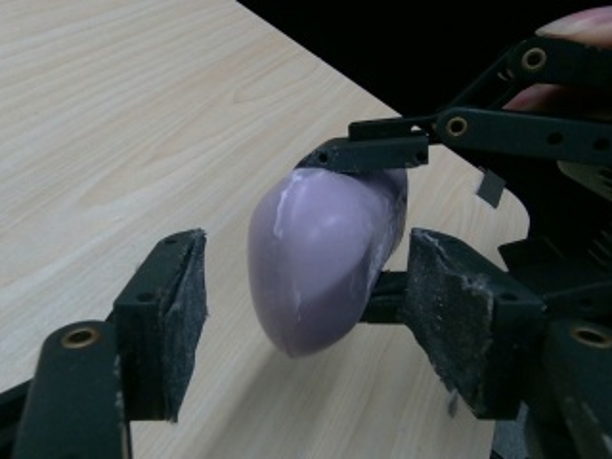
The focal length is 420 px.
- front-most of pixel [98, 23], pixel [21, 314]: pixel [21, 314]
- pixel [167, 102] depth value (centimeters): 29
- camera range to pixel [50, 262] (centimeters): 19
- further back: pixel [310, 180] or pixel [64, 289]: pixel [64, 289]
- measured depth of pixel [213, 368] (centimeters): 20
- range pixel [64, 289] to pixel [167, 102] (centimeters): 16
